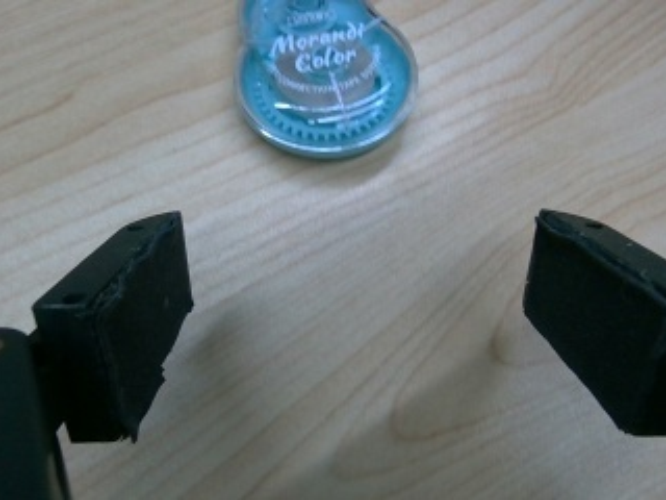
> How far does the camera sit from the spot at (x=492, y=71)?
14.5 centimeters
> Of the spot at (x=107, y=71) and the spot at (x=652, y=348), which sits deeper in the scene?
The spot at (x=107, y=71)
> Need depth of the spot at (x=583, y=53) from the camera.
14.9 centimeters
